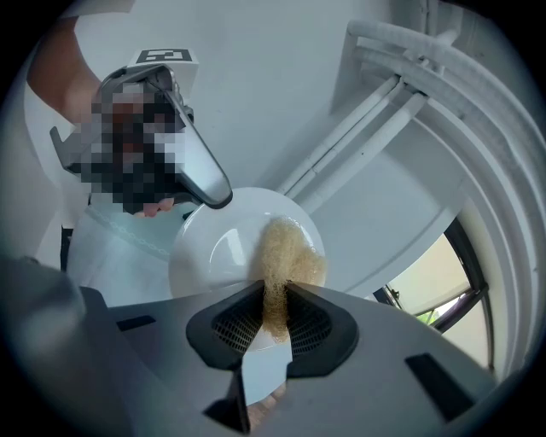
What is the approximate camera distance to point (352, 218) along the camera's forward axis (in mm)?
717

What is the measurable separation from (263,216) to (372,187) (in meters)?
0.833

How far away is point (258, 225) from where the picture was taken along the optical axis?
4.66 inches

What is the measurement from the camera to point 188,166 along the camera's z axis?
0.074 metres

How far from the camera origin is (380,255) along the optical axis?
0.617 m

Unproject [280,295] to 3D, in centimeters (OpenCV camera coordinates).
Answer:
(0.6, 6.3, 9.6)

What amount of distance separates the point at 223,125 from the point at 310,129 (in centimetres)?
66.0

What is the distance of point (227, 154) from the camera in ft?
2.329

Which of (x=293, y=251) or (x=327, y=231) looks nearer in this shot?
(x=293, y=251)

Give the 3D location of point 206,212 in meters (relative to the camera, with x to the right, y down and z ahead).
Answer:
(-0.052, -0.005, 0.095)

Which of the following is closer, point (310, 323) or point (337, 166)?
point (310, 323)

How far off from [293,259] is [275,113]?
33.26 inches

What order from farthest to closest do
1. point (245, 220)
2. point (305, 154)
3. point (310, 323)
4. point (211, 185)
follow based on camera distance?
point (305, 154) → point (245, 220) → point (211, 185) → point (310, 323)

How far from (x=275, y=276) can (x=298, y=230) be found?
0.048 meters

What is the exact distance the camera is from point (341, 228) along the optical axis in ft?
2.457

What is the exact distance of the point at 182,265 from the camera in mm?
82

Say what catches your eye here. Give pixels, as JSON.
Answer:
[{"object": "plate", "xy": [212, 253]}]

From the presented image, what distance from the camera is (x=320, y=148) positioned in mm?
641
